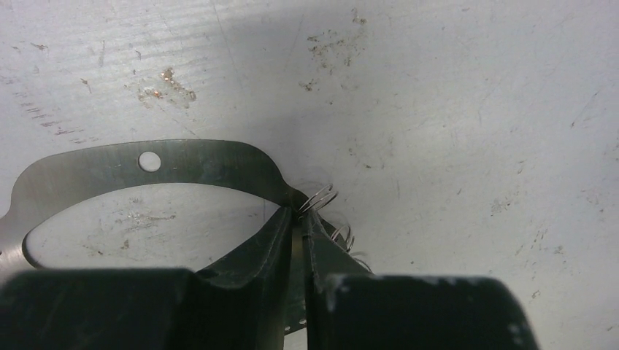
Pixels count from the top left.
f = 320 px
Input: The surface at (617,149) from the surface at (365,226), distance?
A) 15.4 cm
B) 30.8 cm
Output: A
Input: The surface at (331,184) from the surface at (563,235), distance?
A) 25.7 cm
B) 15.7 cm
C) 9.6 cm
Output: B
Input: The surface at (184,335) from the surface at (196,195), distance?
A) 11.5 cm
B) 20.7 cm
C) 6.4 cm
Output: A
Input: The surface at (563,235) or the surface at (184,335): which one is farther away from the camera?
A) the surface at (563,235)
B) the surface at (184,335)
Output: A
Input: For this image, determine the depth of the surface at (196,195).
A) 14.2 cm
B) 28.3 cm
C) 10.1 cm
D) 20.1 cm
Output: A
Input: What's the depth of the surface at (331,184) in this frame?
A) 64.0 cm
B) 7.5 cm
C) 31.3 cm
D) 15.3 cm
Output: D
